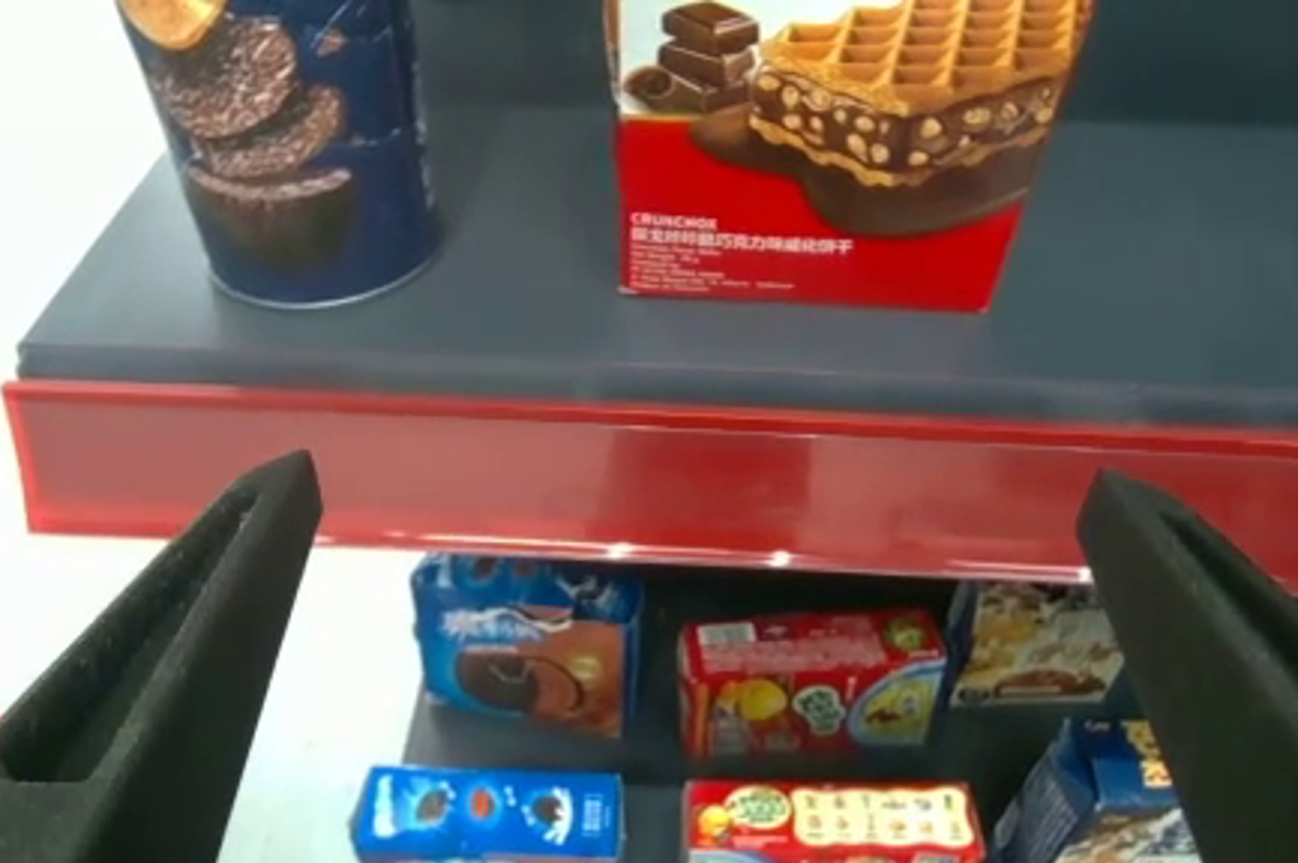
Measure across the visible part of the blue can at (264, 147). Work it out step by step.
True size ≈ 6.0 cm
Opposite edges: (174, 159), (418, 127)
Size in the image = √((418 − 174)² + (159 − 127)²) = 246 px
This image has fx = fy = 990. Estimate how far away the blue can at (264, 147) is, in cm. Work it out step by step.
Distance = focal length × true size ÷ size in the image = 990 × 6.0 ÷ 246 = 24.1 cm
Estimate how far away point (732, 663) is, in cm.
56.5
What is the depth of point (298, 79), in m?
0.222
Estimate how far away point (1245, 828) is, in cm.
9.3
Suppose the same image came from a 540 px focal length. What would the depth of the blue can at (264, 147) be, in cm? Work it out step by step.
Distance = focal length × true size ÷ size in the image = 540 × 6.0 ÷ 246 = 13.2 cm
